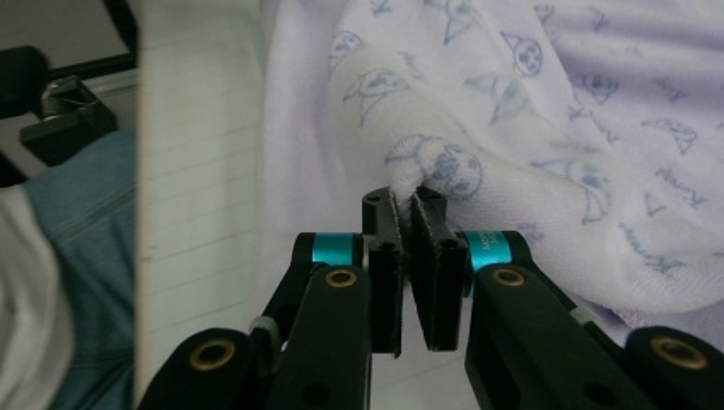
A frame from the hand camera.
The surface at (644,67) is how far from the camera? Roughly is fine. Say it as you would aloud.
twenty-one centimetres
the camera and the surface at (156,286) less than 9 centimetres apart? (Y/N)
N
I'd like the distance from the camera to the surface at (528,185). Roughly is fine. Say it as you would aloud.
twelve centimetres
Say the depth of the surface at (72,164). Roughly is fine. Say it as you would aloud.
thirty-six centimetres
Pick the farther one: the surface at (91,64) or the surface at (472,81).
the surface at (91,64)
How far is the surface at (156,286) away from the surface at (472,81)? Roughly is fine. Say it as you would aloud.
nineteen centimetres
need distance the surface at (91,64) to the surface at (379,29)
Roughly is fine. Say it as you would aloud.
one hundred forty-four centimetres
